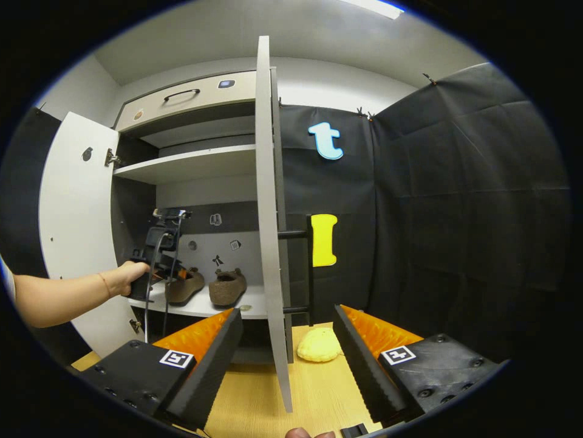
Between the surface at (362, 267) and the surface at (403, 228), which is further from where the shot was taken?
The surface at (362, 267)

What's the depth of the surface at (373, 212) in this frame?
110.6cm

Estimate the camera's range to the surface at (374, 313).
103.1cm

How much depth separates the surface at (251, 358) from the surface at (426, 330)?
19.0cm

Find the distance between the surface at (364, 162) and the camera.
111.6cm

